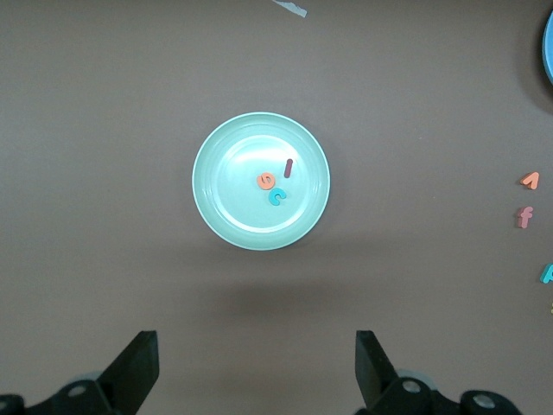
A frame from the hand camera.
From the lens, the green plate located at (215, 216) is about 49.4 cm away.
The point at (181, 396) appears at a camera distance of 53.8 cm.
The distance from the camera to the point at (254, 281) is 52.0 cm.
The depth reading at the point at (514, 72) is 48.9 cm.
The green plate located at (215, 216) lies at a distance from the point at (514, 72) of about 48.9 cm.
